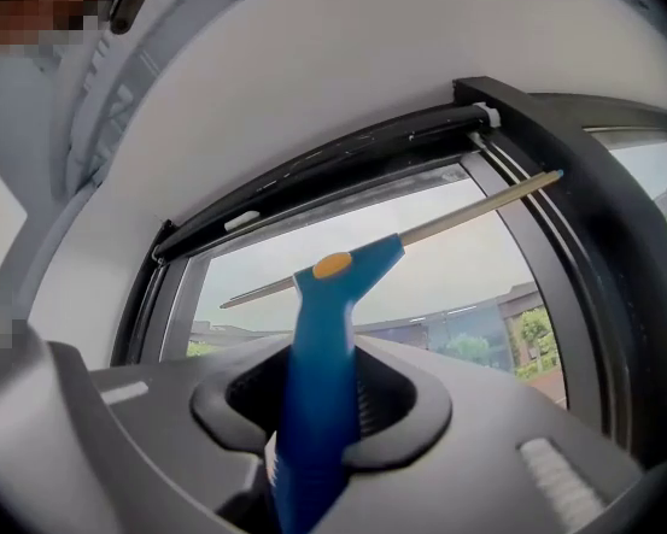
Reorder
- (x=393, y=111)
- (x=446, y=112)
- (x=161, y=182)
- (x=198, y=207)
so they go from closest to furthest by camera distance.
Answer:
(x=446, y=112) → (x=393, y=111) → (x=161, y=182) → (x=198, y=207)

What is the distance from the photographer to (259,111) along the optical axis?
252mm

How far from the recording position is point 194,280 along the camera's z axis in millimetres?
468

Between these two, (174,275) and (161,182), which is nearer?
(161,182)

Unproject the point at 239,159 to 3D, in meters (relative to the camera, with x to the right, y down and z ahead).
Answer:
(-0.211, -0.238, 0.338)

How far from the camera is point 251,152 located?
326 millimetres

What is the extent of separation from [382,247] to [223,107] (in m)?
0.383

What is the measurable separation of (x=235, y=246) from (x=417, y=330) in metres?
0.439

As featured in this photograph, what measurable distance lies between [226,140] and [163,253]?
366 millimetres

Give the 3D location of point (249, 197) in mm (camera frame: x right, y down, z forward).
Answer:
(-141, -115, 272)

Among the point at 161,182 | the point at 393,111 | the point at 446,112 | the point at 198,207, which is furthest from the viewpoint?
the point at 198,207

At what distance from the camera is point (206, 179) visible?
1.212ft

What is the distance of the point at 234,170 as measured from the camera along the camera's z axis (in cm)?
36.0

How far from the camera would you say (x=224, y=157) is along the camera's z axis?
1.071ft

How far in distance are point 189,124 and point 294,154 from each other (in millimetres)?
235

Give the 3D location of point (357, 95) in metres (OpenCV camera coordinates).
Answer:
(0.046, -0.299, 0.241)

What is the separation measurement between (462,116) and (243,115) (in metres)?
0.365

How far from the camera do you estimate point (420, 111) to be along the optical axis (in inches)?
10.11

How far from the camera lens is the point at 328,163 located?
0.228 metres

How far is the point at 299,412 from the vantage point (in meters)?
0.070

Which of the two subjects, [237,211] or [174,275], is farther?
[174,275]

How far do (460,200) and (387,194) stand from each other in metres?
0.121

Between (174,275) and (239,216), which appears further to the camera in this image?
(174,275)
